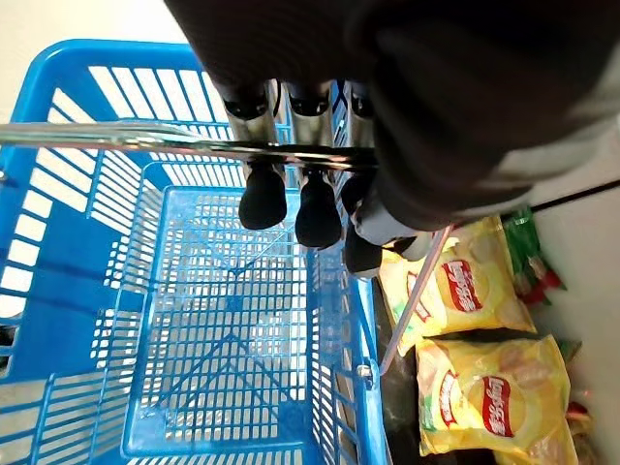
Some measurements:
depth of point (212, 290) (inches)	16.3
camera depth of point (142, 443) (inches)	14.2
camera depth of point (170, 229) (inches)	16.6
